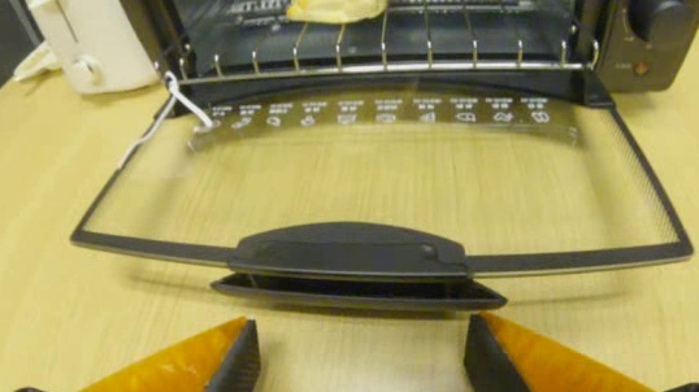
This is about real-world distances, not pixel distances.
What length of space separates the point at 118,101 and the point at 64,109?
8.0 centimetres

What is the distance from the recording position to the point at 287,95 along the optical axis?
10.43 inches

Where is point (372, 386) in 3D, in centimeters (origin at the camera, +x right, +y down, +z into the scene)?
(0.8, 8.1, 14.0)

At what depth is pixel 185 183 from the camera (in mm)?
225

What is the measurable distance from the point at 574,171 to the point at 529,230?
0.049 meters

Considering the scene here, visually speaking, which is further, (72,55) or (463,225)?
(72,55)

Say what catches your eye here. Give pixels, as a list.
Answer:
- lowered glass door (385,175)

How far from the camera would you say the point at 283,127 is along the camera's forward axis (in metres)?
0.246

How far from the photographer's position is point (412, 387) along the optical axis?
137 millimetres

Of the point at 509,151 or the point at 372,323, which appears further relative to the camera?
the point at 509,151

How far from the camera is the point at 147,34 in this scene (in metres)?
0.224

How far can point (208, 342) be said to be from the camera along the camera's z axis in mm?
127

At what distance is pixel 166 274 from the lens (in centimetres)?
18.9

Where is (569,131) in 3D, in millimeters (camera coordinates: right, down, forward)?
(123, -39, 208)

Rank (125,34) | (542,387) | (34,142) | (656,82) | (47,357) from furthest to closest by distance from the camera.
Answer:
1. (34,142)
2. (125,34)
3. (656,82)
4. (47,357)
5. (542,387)

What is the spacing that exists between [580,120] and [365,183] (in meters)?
0.132

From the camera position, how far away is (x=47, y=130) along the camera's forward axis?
310mm

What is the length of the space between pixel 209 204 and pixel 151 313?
73 millimetres
